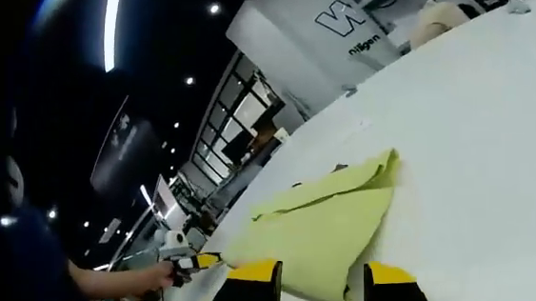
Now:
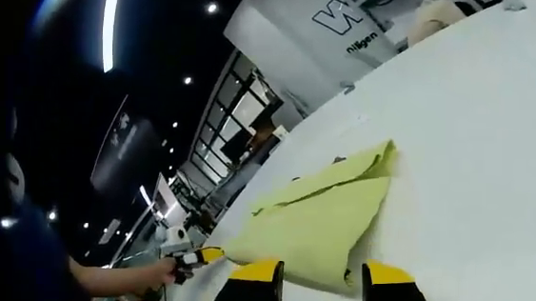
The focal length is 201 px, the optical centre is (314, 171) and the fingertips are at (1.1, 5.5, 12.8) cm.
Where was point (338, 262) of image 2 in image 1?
[338, 275]
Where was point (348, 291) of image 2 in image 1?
out of view
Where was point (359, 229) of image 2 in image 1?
[359, 244]
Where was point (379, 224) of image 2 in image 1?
[381, 237]
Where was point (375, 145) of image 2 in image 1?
[377, 154]
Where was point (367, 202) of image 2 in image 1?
[368, 215]
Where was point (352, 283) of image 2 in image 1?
out of view
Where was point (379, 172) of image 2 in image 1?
[382, 183]
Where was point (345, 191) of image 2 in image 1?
[346, 201]
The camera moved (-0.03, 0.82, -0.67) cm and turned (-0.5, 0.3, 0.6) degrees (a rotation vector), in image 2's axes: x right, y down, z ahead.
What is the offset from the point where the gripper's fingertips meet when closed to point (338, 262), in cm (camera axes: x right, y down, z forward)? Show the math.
In image 1: (338, 275)
Lens distortion: too large to triangulate
Estimated depth ≈ 15.3 cm
Right of the camera ≈ 2.0 cm
Down from the camera ≈ 7.5 cm
Offset = (right, down, depth) − fingertips = (2.0, 7.5, 15.3) − (1.1, 5.5, 12.8) = (0.9, 2.0, 2.5) cm
Would the fingertips close on that exact spot? no
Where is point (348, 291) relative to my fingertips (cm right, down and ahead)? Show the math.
In image 1: out of view, so can't triangulate
Estimated depth ≈ 14.1 cm
Right of the camera ≈ 2.8 cm
Down from the camera ≈ 9.9 cm
Offset = (right, down, depth) − fingertips = (2.8, 9.9, 14.1) − (1.1, 5.5, 12.8) = (1.7, 4.4, 1.3) cm
Would the fingertips close on that exact spot? no
